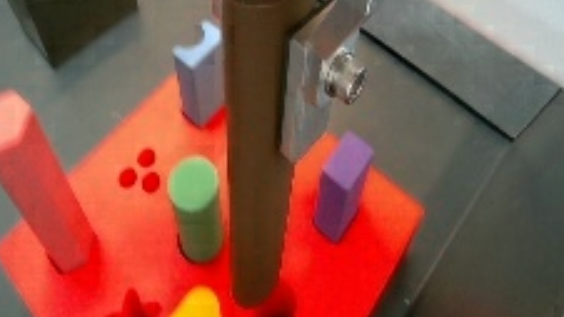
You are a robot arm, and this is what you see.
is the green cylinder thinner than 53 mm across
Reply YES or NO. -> YES
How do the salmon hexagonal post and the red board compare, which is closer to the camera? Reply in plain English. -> It looks like the salmon hexagonal post is nearer.
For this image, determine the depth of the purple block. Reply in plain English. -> The camera is 242 mm from the purple block.
